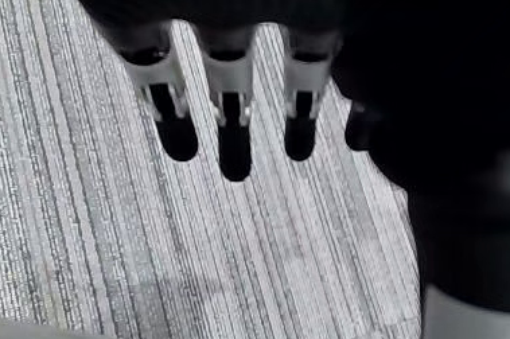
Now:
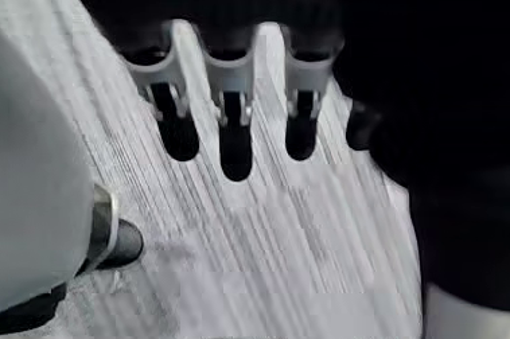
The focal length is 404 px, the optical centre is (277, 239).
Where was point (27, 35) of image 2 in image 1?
[112, 139]
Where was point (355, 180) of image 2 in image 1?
hidden
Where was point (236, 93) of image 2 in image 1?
on the gripper
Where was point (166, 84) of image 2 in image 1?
on the gripper
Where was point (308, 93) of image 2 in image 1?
on the gripper
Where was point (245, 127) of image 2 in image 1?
on the gripper
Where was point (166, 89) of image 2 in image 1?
on the gripper
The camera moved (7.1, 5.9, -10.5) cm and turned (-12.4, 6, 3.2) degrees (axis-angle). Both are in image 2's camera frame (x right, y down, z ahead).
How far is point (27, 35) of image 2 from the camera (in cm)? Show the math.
Same point in image 1: (112, 139)
Lens distortion: small
Corrected for the turn = (112, 139) rotated by (12.4, -6, -3.2) degrees = (35, 43)
Shift in x = 35 - 27 = 8 px, too small to triangulate
Depth ≈ 46.3 cm
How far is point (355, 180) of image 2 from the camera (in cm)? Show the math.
Same point in image 1: hidden, so can't triangulate
Depth ≈ 64.9 cm
